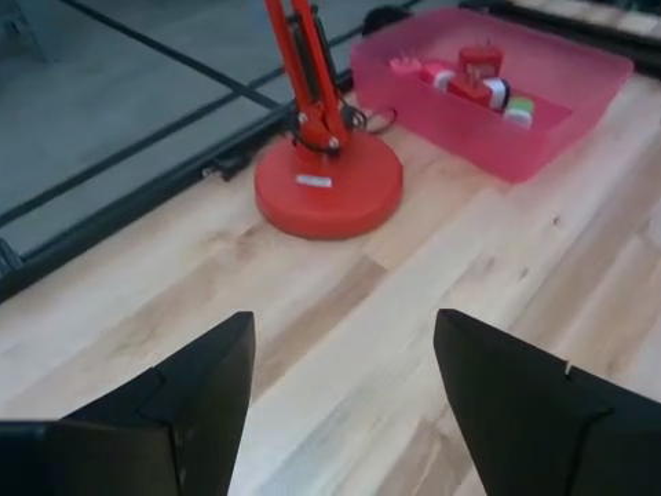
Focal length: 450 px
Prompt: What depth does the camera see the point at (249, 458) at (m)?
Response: In this image, the depth of the point at (249, 458) is roughly 0.290m.

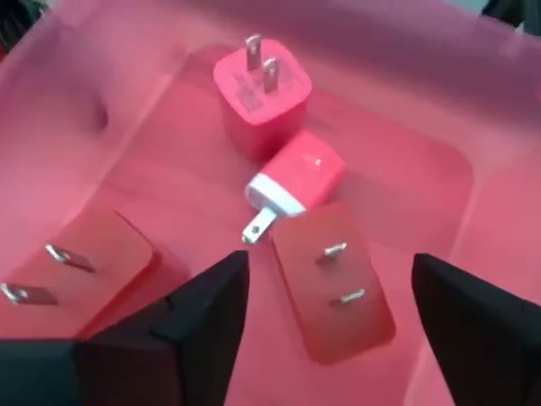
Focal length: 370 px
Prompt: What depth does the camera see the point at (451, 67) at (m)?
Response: In this image, the depth of the point at (451, 67) is roughly 0.152m.

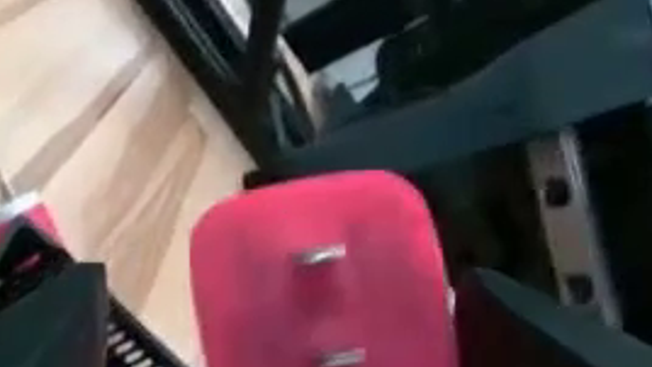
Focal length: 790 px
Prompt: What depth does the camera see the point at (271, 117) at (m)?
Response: In this image, the depth of the point at (271, 117) is roughly 0.608m.

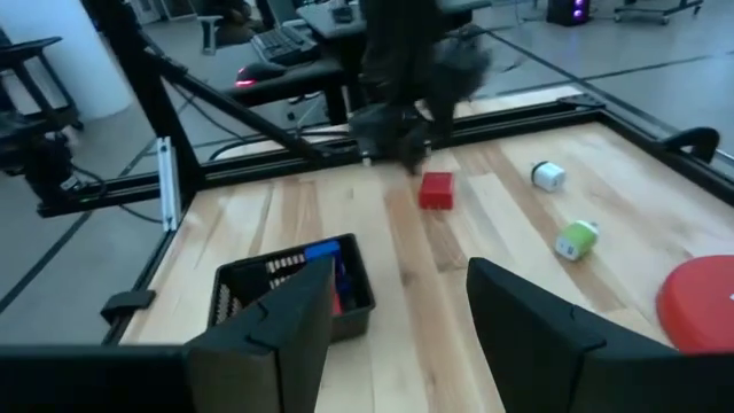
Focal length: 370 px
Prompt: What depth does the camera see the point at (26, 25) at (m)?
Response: In this image, the depth of the point at (26, 25) is roughly 3.251m.

